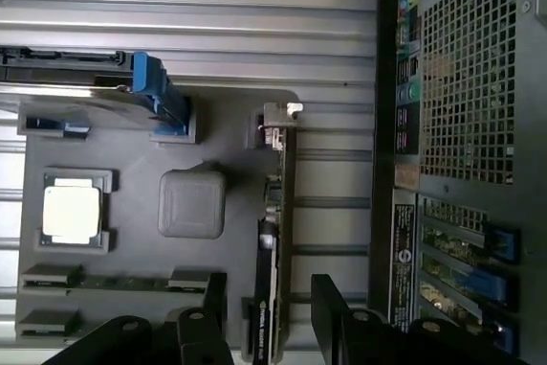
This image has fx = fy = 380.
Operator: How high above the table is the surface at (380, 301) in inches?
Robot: 0.6 inches.
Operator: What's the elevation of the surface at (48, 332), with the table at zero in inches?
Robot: 1.4 inches.
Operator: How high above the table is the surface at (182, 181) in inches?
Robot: 5.8 inches.
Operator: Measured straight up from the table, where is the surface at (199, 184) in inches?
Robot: 5.8 inches.
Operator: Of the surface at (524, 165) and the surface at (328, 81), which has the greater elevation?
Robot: The surface at (524, 165).
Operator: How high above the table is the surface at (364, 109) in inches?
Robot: 0.0 inches.
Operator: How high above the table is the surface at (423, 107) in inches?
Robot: 2.3 inches.
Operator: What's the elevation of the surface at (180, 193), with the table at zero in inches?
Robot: 5.8 inches.
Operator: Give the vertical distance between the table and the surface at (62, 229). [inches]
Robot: 1.0 inches.
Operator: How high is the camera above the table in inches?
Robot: 12.3 inches.
